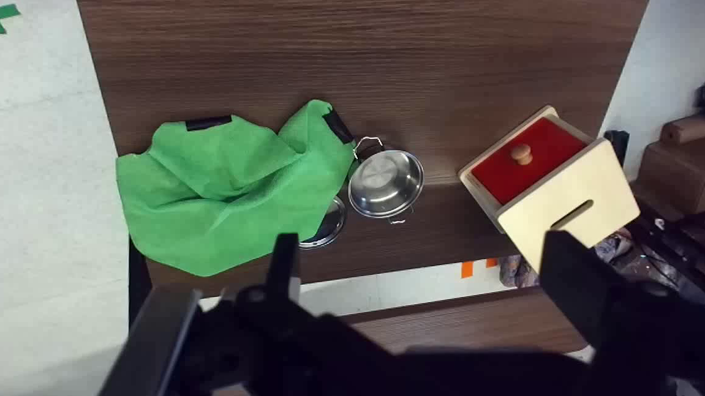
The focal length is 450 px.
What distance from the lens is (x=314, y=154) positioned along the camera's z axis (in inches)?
21.20

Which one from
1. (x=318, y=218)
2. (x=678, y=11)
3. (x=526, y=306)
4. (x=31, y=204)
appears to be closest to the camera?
(x=318, y=218)

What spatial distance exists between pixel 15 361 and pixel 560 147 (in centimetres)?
176.7

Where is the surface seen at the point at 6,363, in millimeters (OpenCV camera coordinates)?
(-1149, 550, 1481)

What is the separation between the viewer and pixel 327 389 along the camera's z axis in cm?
8.0

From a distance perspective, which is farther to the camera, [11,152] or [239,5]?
[11,152]

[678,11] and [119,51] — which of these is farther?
[678,11]

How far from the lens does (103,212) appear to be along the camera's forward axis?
4.157 ft

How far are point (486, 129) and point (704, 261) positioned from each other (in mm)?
1057

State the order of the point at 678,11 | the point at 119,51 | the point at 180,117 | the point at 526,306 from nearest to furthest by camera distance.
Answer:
the point at 119,51 < the point at 180,117 < the point at 526,306 < the point at 678,11

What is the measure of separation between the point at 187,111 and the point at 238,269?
24.3 centimetres

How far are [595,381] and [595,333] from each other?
0.058 m

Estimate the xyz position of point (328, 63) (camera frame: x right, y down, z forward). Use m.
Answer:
(-0.026, -0.148, 0.495)

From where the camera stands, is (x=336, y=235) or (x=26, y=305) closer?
(x=336, y=235)

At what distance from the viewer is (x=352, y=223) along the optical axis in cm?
62.2

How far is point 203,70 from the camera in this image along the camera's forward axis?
47.0 cm

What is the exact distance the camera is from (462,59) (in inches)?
20.66

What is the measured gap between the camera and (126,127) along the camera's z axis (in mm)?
484

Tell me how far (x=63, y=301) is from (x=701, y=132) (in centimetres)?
212.6

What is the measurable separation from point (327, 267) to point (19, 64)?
0.910 m

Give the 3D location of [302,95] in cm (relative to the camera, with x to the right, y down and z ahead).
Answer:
(-5.7, -11.6, 50.8)

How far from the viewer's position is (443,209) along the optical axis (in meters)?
0.643

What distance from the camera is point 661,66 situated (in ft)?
4.598
